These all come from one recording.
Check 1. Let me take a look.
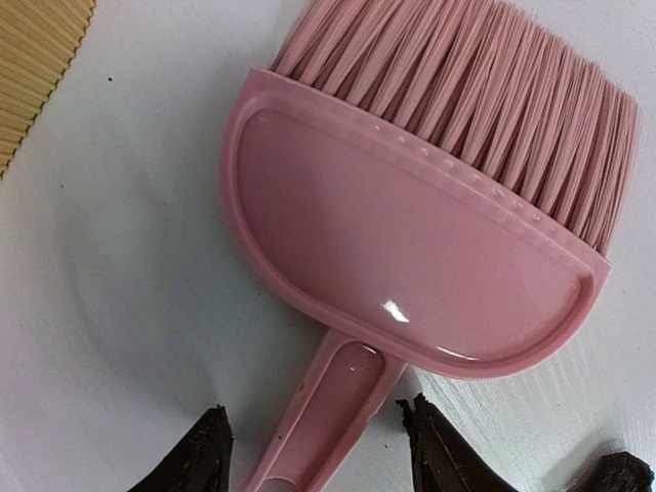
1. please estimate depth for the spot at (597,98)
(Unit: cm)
Around 8.6 centimetres.
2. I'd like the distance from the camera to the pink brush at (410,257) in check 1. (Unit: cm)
Around 9.3 centimetres.
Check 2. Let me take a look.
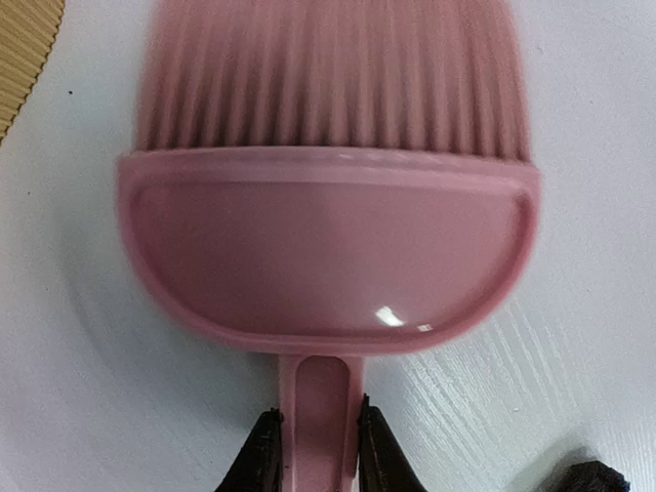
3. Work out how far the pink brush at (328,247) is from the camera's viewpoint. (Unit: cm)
The camera is 9.1 centimetres from the pink brush at (328,247).
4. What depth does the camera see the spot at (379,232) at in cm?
Roughly 9.1 centimetres.
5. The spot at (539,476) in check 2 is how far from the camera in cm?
Looks like 9.3 centimetres.
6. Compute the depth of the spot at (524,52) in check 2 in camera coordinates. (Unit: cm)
9.3 centimetres.
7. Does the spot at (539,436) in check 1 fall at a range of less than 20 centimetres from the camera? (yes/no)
yes
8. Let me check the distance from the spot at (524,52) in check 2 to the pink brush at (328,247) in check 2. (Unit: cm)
Roughly 9.4 centimetres in a straight line.
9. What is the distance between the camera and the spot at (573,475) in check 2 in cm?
Approximately 8.6 centimetres.
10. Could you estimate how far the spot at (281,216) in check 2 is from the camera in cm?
Close to 9.1 centimetres.
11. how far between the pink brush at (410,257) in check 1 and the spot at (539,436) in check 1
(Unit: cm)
Approximately 8.1 centimetres.
